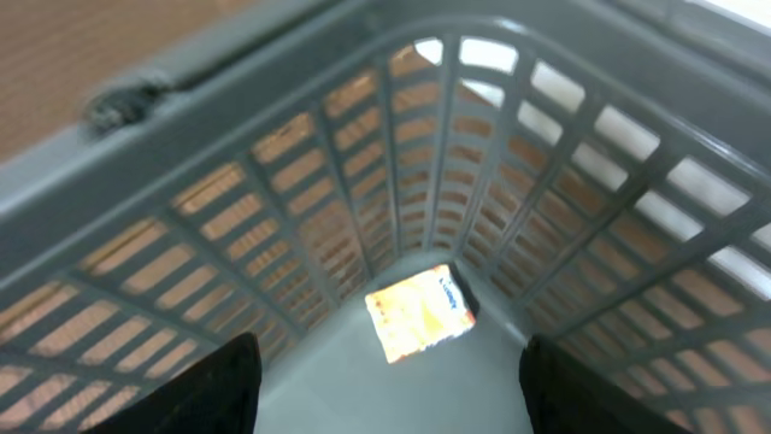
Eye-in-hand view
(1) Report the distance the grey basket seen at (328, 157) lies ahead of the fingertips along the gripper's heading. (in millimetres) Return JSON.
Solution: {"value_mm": 116}
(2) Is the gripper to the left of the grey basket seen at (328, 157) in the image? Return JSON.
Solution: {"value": false}
